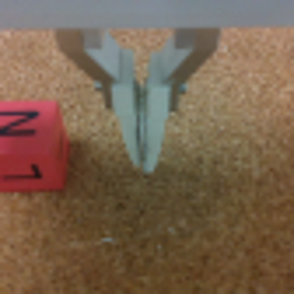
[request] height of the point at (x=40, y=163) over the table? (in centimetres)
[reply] 2.5 centimetres
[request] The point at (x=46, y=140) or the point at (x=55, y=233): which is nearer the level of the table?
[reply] the point at (x=55, y=233)
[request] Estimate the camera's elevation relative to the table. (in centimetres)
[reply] 16.8 centimetres
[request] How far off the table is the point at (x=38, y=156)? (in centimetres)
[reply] 3.1 centimetres
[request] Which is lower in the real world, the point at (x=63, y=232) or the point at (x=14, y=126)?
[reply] the point at (x=63, y=232)
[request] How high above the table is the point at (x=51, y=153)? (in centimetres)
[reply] 3.2 centimetres
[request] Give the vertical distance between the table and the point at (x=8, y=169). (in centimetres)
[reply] 2.2 centimetres
